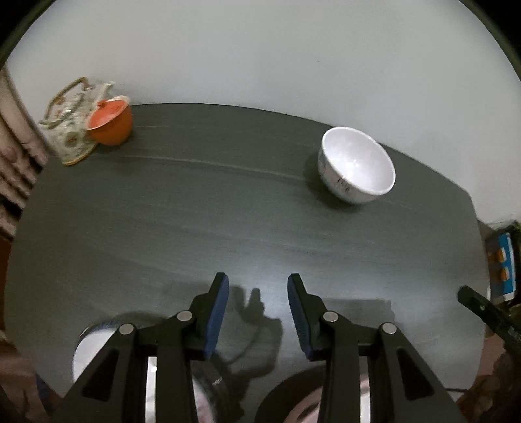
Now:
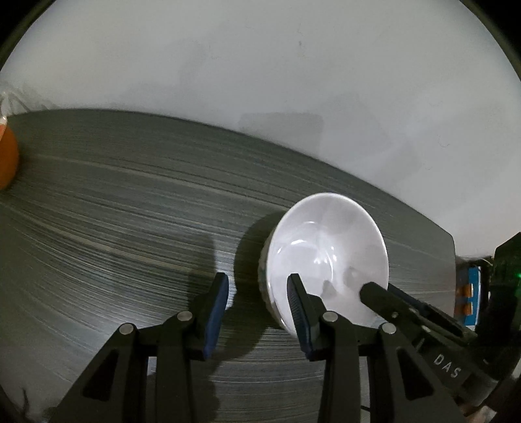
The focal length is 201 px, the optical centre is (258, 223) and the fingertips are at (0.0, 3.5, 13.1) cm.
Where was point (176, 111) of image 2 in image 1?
[246, 102]
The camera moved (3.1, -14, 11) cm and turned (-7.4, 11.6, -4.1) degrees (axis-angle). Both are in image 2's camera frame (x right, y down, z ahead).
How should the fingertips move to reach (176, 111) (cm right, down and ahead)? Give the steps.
In image 1: (246, 102)
Lens distortion: too large to triangulate
Estimated depth ≈ 17.3 cm
Right of the camera ≈ -8.5 cm
Down from the camera ≈ -11.7 cm
Offset = (right, down, depth) − fingertips = (-8.5, -11.7, 17.3) − (0.0, 3.5, 13.1) = (-8.5, -15.2, 4.2) cm
If I closed now, would that point be between the fingertips? no
